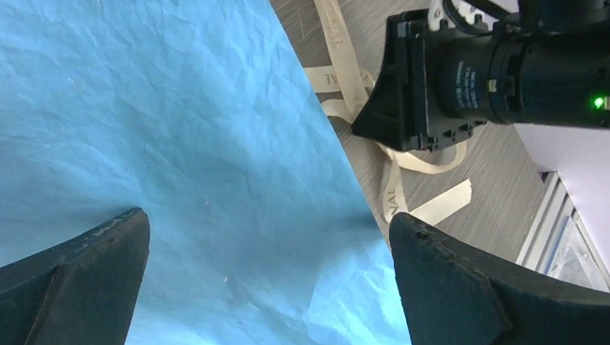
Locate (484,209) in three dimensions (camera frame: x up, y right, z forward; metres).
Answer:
(-0.045, 0.214, 0.502)

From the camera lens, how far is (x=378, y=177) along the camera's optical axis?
397mm

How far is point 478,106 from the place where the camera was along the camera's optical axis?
0.859ft

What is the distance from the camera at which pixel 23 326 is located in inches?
2.82

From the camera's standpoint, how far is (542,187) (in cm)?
60.2

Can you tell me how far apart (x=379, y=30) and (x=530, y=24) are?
0.22 metres

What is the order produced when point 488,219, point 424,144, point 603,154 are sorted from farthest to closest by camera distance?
point 603,154, point 488,219, point 424,144

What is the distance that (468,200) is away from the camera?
0.48 metres

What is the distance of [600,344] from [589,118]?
199mm

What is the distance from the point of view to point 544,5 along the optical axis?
0.20m

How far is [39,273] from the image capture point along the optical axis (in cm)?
8.0

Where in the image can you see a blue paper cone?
(111, 80)

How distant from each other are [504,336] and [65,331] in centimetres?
9.1

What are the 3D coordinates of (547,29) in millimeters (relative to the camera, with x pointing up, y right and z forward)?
(72, 122, 211)

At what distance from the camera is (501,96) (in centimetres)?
24.6

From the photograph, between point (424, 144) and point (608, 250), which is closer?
point (424, 144)

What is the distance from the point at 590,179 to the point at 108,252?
0.67 metres

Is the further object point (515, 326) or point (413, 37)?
point (413, 37)
